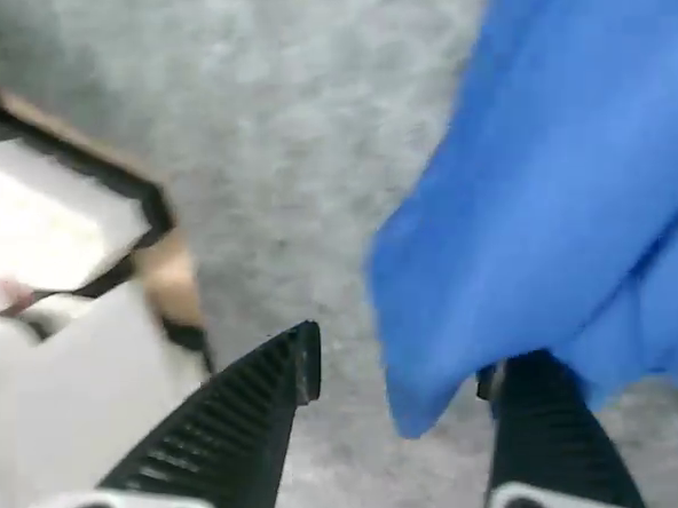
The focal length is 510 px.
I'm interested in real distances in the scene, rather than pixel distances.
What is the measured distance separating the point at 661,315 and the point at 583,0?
0.063m

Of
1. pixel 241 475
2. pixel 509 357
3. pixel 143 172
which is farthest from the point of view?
pixel 143 172

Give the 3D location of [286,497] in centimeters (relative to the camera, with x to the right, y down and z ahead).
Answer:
(-2.0, 9.2, 19.6)

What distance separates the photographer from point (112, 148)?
5.73 inches

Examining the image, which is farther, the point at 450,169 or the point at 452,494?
the point at 452,494

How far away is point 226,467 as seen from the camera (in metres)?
0.087

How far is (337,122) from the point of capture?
11.5cm

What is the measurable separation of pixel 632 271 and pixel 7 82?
168 millimetres

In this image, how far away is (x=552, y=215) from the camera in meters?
0.090

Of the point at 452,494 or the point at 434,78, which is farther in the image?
the point at 452,494

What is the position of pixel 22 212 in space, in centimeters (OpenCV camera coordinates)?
(-8.7, -1.1, 14.5)

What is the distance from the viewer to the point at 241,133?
12.7cm

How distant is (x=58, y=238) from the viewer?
0.145 meters

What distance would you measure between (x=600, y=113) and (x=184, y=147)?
0.321ft

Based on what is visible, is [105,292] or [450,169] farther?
[105,292]

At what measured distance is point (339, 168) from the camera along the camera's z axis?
0.396ft

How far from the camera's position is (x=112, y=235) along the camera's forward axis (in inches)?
5.75

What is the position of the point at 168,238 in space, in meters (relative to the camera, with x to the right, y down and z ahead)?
(-0.051, -0.005, 0.156)

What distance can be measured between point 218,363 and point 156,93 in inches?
3.39

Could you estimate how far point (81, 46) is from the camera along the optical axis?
0.438 feet

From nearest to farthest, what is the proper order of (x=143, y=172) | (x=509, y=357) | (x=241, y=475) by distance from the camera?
(x=241, y=475), (x=509, y=357), (x=143, y=172)

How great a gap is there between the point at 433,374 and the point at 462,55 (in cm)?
6.6
